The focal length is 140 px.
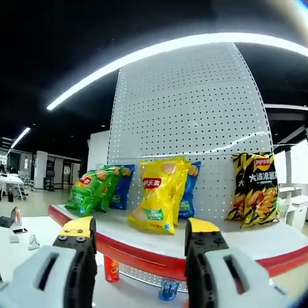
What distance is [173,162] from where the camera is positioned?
324 millimetres

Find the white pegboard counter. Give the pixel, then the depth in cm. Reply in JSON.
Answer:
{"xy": [187, 109], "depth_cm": 49.8}

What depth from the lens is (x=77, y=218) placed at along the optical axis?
0.902ft

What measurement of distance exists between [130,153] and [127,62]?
1.152m

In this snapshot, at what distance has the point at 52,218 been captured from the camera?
297mm

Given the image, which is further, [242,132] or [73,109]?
[73,109]

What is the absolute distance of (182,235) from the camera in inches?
9.83

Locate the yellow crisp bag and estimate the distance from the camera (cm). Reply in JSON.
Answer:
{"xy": [159, 193], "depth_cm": 28.1}

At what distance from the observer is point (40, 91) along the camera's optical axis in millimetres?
1879

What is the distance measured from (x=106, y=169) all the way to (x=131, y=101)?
1.234 feet

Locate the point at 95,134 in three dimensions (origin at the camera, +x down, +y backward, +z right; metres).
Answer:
(-0.532, -3.375, -1.553)

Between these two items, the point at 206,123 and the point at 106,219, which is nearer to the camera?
the point at 106,219

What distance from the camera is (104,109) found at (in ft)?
9.032

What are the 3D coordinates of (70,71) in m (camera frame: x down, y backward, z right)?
(-1.453, -1.689, -1.416)

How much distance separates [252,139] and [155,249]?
17.13 inches

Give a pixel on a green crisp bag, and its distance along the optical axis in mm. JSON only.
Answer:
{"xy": [90, 191], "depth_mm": 369}

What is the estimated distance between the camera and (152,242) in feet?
0.691

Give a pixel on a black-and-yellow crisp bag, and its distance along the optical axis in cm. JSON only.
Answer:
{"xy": [255, 188], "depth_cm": 26.0}

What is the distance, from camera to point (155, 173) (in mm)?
311

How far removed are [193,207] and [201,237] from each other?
34.3cm

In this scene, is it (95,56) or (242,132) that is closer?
(242,132)
